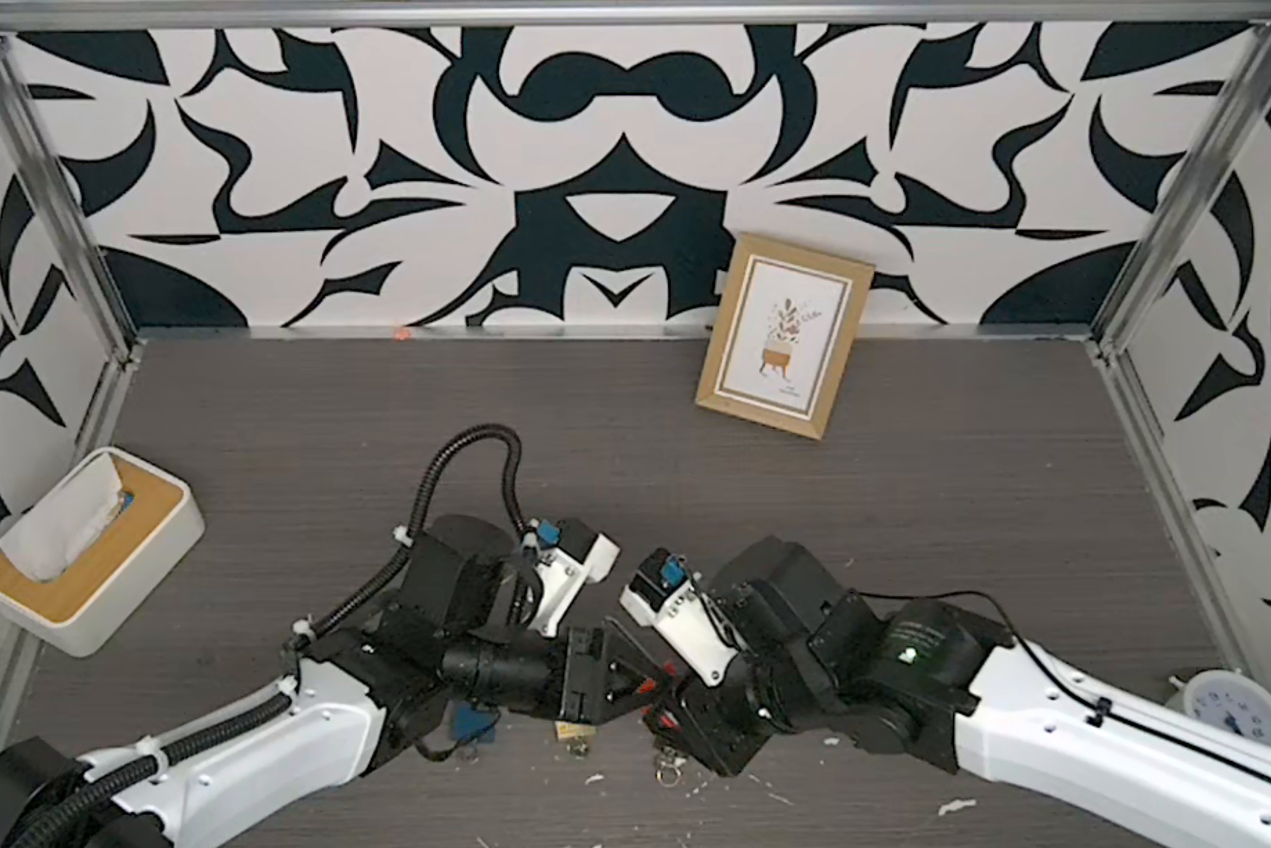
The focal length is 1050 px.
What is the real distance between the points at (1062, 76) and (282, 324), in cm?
90.1
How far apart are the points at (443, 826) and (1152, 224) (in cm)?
98.7
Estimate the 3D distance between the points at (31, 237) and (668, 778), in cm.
84.3
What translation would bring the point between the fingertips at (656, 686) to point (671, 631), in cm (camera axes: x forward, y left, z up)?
-8.3, -0.4, 5.7
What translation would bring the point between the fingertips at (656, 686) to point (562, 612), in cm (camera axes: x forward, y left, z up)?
-4.7, 7.1, 6.4
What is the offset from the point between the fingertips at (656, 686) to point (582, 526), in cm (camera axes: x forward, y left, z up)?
0.0, 5.6, 12.2
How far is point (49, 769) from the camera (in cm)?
46.1
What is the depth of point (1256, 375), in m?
1.043
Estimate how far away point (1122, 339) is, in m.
1.268
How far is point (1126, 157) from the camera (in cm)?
111.5
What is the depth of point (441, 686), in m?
0.668
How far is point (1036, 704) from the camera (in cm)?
52.4
